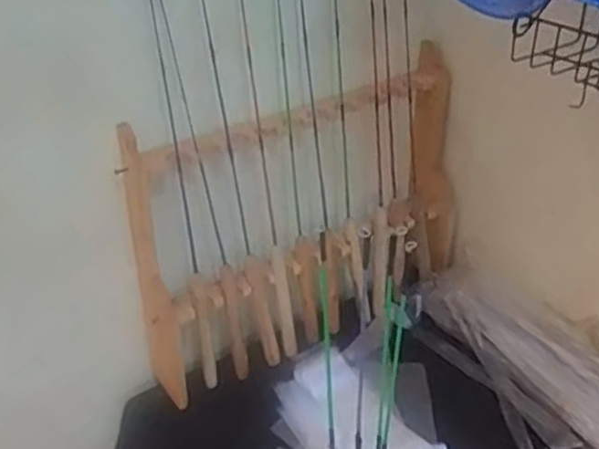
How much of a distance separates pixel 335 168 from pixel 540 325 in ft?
1.120

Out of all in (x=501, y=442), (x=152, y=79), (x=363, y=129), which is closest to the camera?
(x=152, y=79)

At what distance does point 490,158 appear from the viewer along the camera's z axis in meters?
0.990

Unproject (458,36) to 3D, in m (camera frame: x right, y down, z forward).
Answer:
(0.218, -0.257, 0.951)

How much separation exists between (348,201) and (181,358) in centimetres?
30.9

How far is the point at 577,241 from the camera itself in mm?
888

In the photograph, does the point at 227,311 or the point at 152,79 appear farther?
the point at 227,311

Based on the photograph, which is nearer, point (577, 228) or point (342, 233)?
point (577, 228)

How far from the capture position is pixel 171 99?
2.521ft

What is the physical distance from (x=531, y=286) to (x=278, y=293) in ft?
1.143

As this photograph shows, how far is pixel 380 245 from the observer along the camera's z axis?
1.010 m

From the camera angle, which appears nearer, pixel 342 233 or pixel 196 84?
pixel 196 84

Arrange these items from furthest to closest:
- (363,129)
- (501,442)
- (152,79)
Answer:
(363,129) → (501,442) → (152,79)

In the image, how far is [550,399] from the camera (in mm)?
861

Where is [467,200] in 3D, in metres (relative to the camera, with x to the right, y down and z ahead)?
(0.251, -0.036, 1.034)

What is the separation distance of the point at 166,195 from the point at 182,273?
10.4 centimetres

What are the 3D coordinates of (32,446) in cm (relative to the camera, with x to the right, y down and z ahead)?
(-36.9, 30.7, 95.6)

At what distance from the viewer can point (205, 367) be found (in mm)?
921

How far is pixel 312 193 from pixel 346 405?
0.279 metres

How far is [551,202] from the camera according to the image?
35.62 inches

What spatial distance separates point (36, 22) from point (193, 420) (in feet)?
1.886

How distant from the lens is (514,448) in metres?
0.828

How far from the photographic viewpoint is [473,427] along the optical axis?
85.9 cm
